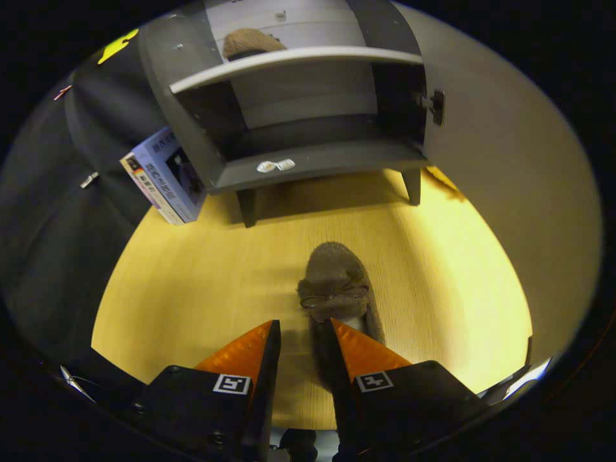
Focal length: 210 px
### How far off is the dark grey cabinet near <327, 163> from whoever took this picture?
roughly 11.6 inches

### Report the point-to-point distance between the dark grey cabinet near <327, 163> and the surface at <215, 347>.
roughly 13.8 inches

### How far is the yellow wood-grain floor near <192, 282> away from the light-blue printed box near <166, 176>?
roughly 9.7 inches

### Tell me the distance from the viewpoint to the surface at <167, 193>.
roughly 14.4 inches

